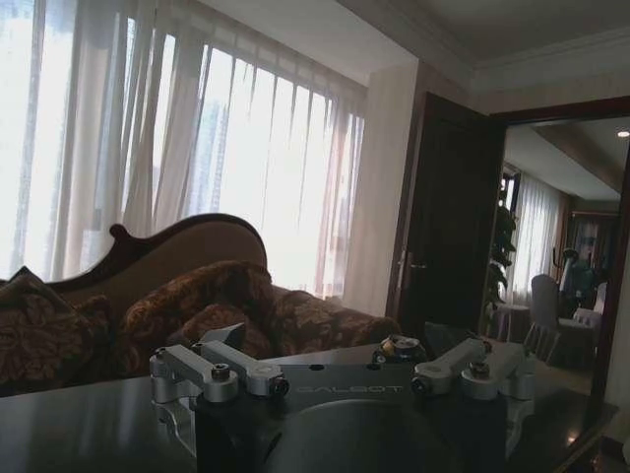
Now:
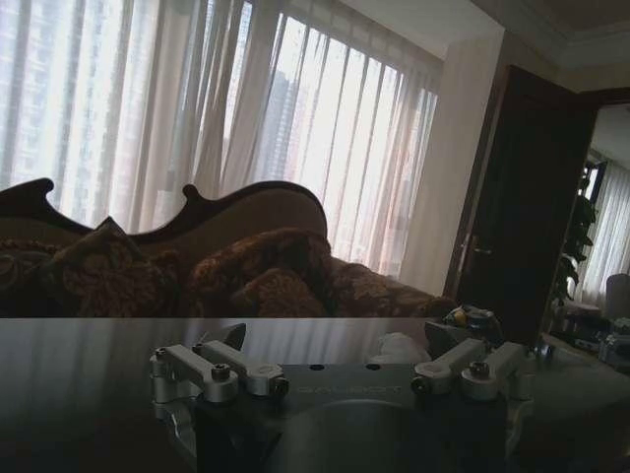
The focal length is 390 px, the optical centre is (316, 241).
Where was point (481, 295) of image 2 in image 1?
[421, 308]
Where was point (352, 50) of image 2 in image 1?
[280, 79]
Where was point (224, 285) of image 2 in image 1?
[161, 327]
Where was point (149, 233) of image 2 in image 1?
[73, 278]
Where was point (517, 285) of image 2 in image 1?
[453, 295]
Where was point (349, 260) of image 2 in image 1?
[291, 287]
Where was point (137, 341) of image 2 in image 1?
[44, 421]
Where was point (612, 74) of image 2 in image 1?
[514, 98]
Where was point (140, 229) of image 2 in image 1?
[64, 274]
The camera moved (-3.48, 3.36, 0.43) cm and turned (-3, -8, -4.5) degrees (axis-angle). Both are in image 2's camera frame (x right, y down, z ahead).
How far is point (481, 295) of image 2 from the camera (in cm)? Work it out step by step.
Same point in image 1: (421, 308)
Lens distortion: small
Corrected for the turn = (421, 308) rotated by (3, 8, 4.5) degrees = (476, 300)
Parallax in x = 476 - 481 = -5 px, too small to triangulate
Depth by eye ≈ 241.2 cm
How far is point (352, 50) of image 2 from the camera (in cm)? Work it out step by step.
Same point in image 1: (280, 79)
Lens distortion: small
Corrected for the turn = (280, 79) rotated by (3, 8, 4.5) degrees = (348, 54)
Parallax in x = 348 - 352 = -4 px, too small to triangulate
Depth by eye ≈ 279.0 cm
